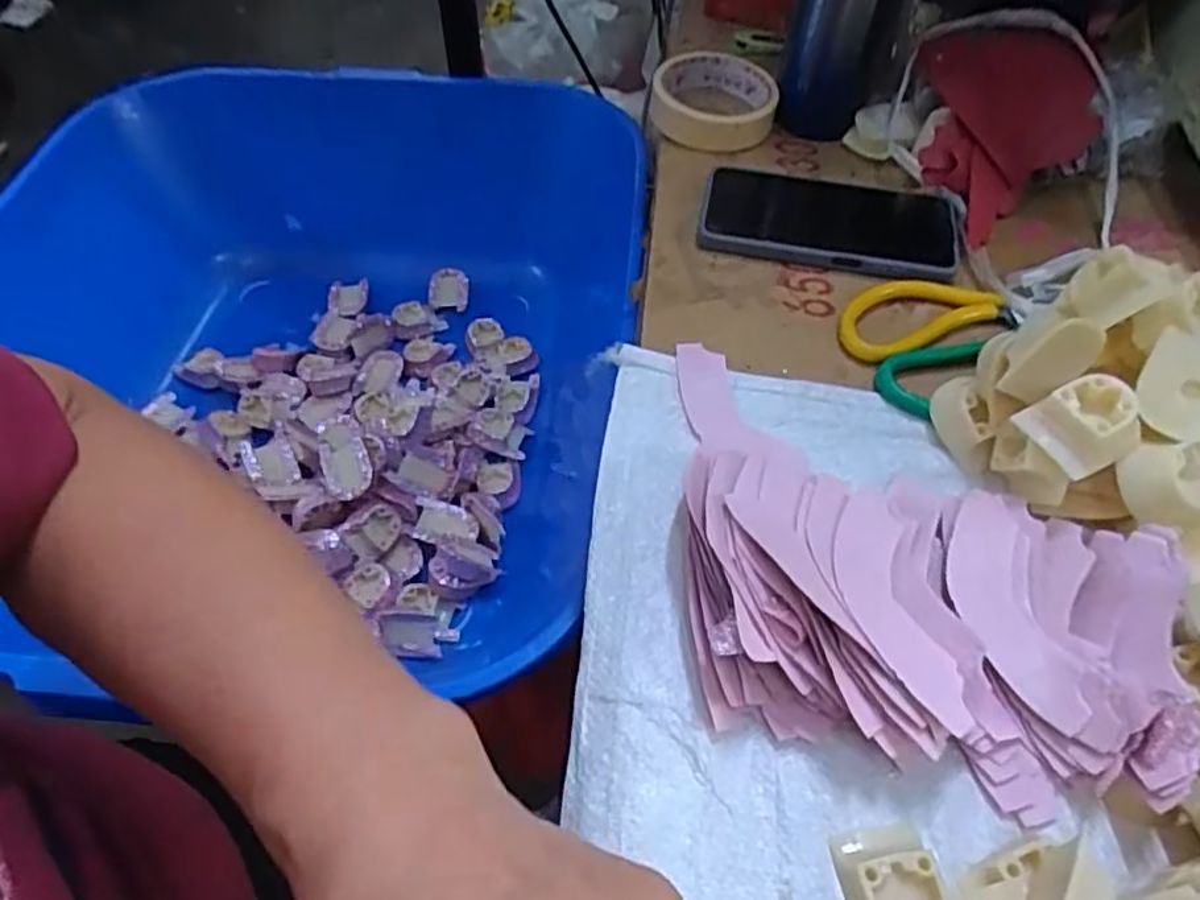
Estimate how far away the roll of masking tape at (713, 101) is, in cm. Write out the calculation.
Edge pixels: (649, 99), (779, 99)
Physical size ≈ 9.7 cm
Size in pixels = 779 - 649 = 130 px
Focal length ≈ 810 px
Distance = focal length * physical size / size in pixels = 810 * 9.7 / 130 = 60.4 cm
